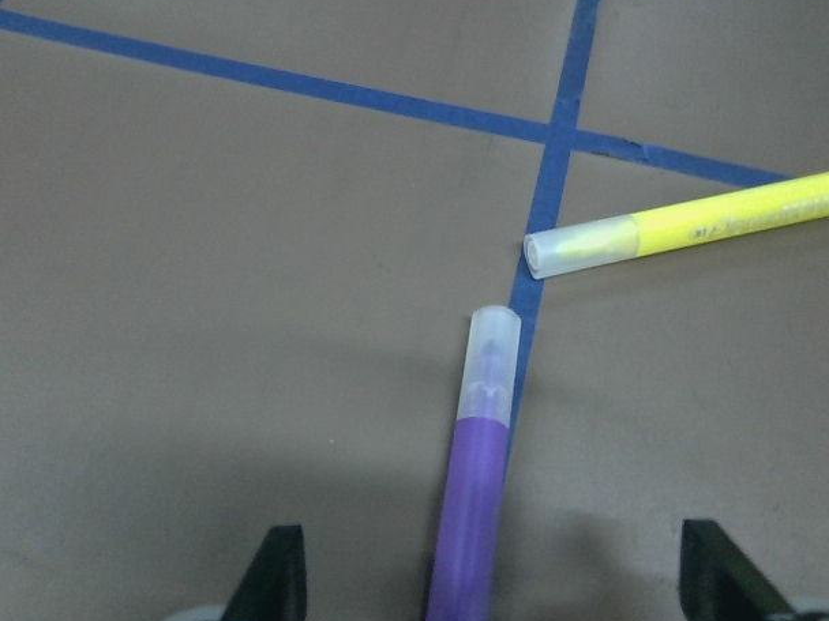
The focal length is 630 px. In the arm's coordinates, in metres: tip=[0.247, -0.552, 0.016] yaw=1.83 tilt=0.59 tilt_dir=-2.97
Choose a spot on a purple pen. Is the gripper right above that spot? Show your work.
Purple pen: pixel (458, 602)
Where the gripper would land: (485, 542)
Offset right in the image ≈ -0.008 m
Offset up in the image ≈ -0.014 m
Image right, in the arm's axes = (cos(yaw), sin(yaw)) = (cos(1.83), sin(1.83)) = (-0.256, 0.967)
Image up, in the arm's axes = (-sin(yaw), cos(yaw)) = (-0.967, -0.256)
Move = offset right · image right + offset up · image up = -0.008 · (-0.256, 0.967) + (-0.014) · (-0.967, -0.256) = (0.016, -0.004) m
Goal = tip + move = (0.247, -0.552) + (0.016, -0.004) = (0.263, -0.556) m
Length of the move = √(0.016² + (-0.004)²) = 0.016 m
Lined up (within 0.02 m)? 0.016 < 0.02, so yes
